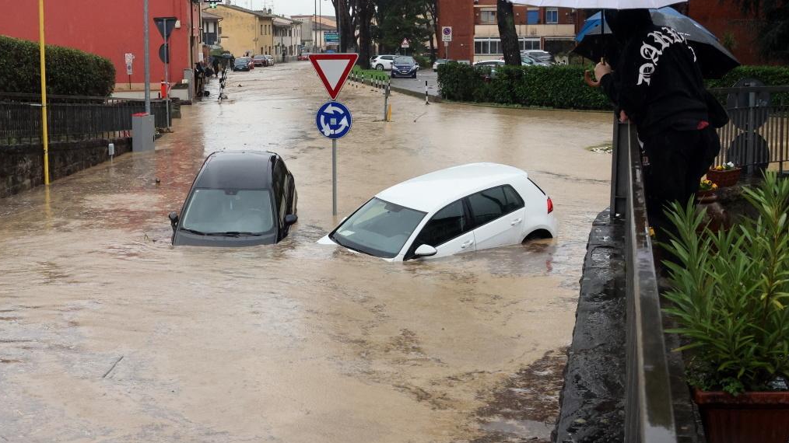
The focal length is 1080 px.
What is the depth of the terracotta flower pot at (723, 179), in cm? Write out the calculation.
Edge pixels: (706, 177), (740, 177)
True size ≈ 34.1 cm
Apparent size = 740 - 706 = 34 px
Depth = focal length × true size / apparent size = 1080 × 34.1 / 34 = 1083.2 cm
